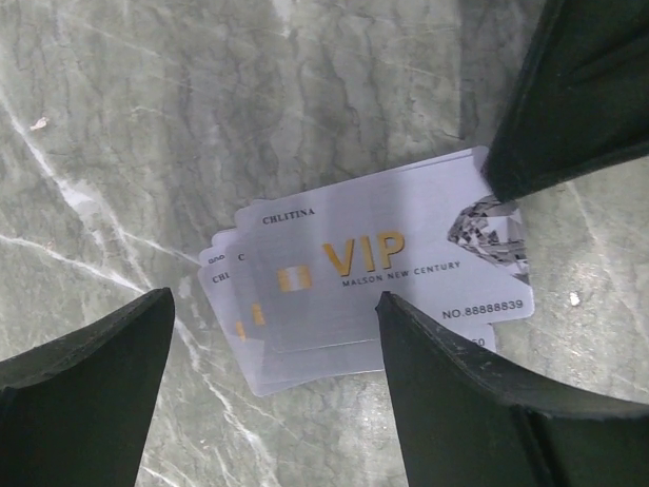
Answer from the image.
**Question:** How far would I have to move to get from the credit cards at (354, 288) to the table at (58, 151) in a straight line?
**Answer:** 12.5 centimeters

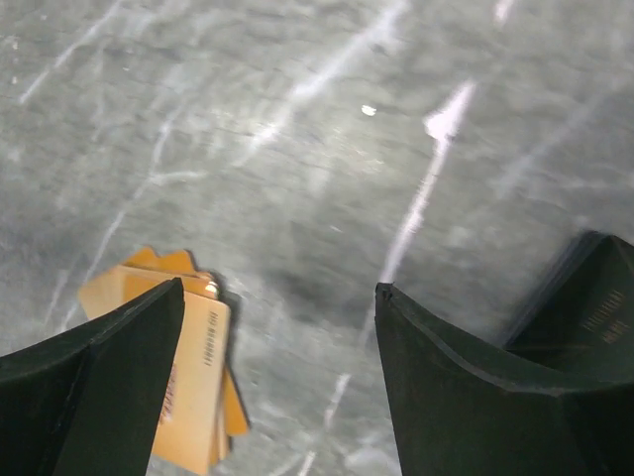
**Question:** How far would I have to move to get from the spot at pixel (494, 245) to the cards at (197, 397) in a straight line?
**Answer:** 14.0 centimeters

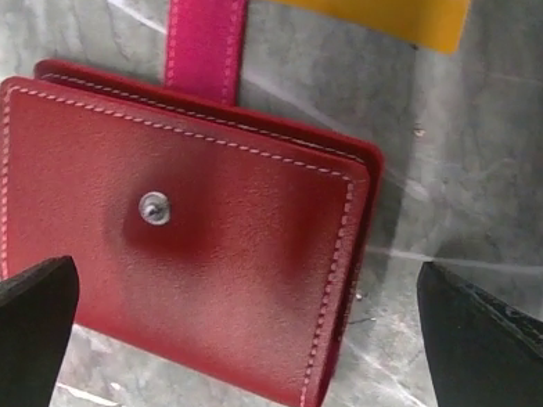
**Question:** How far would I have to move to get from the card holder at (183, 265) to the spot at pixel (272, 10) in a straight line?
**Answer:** 7.0 centimeters

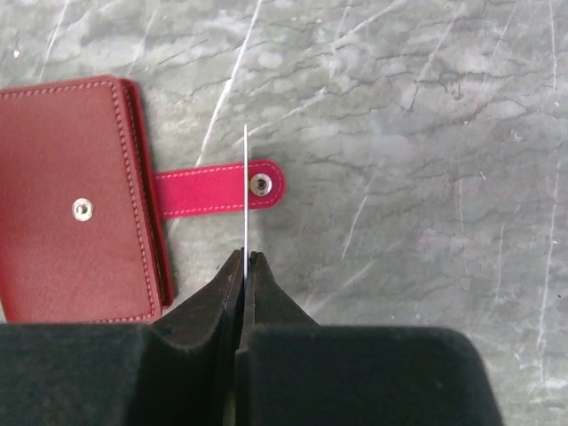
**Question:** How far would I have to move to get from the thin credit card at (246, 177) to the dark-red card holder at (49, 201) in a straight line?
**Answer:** 8.4 centimeters

